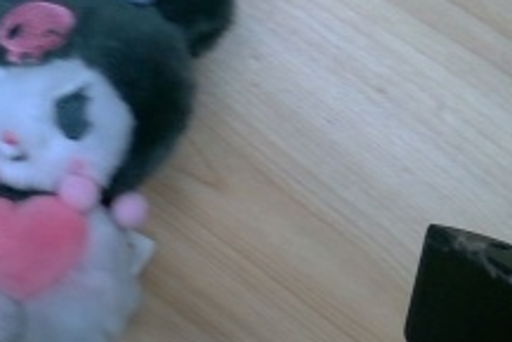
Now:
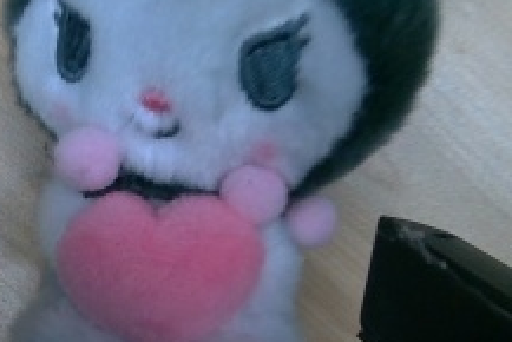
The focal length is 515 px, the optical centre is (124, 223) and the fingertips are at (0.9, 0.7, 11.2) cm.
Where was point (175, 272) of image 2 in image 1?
[24, 243]
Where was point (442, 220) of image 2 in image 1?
[256, 209]
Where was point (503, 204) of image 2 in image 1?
[301, 197]
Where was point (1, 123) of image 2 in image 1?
out of view
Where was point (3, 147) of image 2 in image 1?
out of view
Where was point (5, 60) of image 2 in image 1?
out of view
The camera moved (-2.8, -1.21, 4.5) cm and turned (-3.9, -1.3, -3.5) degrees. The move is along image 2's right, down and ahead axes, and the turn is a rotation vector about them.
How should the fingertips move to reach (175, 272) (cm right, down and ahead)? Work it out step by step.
Match in image 1: (24, 243)
Lens distortion: small
Corrected for the turn = (24, 243) rotated by (3.9, 1.3, 3.5) degrees = (36, 202)
Disparity in x = 36 - 175 = -139 px
Pixels from centre = 36 - 124 = -88 px
Depth = (focal length * move right - pixels from centre * move ahead) / disparity = (515 * (-2.8) - (-88) * 4.5) / (-139) = (-1442 - (-396)) / (-139) = -1046 / (-139) = 7.5 cm
Right of the camera = (x - centre x) * depth / focal length = (175 - 124) * 7.5 / 515 = 0.7 cm
Down from the camera = (y - centre y) * depth / focal length = (272 - 223) * 7.5 / 515 = 0.7 cm
From the fingertips = (right, down, depth) - fingertips = (0.7, 0.7, 7.5) - (0.9, 0.7, 11.2) = (-0.2, 0.0, -3.7) cm
Between the fingers? maybe
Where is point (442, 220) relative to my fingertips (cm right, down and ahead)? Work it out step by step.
Match in image 1: (256, 209)
Lens distortion: small
Corrected for the turn = (256, 209) rotated by (3.9, 1.3, 3.5) degrees = (271, 182)
Disparity in x = 271 - 442 = -171 px
Pixels from centre = 271 - 124 = 147 px
Depth = (focal length * move right - pixels from centre * move ahead) / disparity = (515 * (-2.8) - 147 * 4.5) / (-171) = (-1442 - 661.5) / (-171) = -2103.5 / (-171) = 12.3 cm
Right of the camera = (x - centre x) * depth / focal length = (442 - 124) * 12.3 / 515 = 7.6 cm
Down from the camera = (y - centre y) * depth / focal length = (220 - 223) * 12.3 / 515 = -0.1 cm
From the fingertips = (right, down, depth) - fingertips = (7.6, -0.1, 12.3) - (0.9, 0.7, 11.2) = (6.7, -0.8, 1.1) cm
Between the fingers? no
